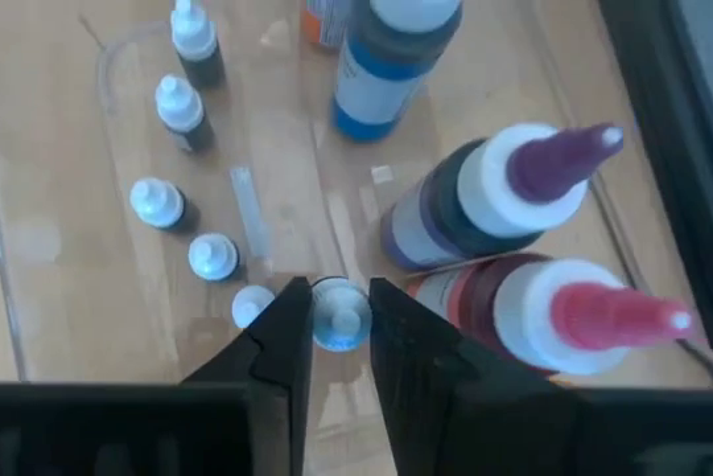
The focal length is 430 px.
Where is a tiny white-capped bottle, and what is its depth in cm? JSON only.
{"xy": [338, 317], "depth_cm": 9.7}
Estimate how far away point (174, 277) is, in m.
0.188
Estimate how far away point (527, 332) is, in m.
0.102
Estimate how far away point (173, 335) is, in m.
0.183
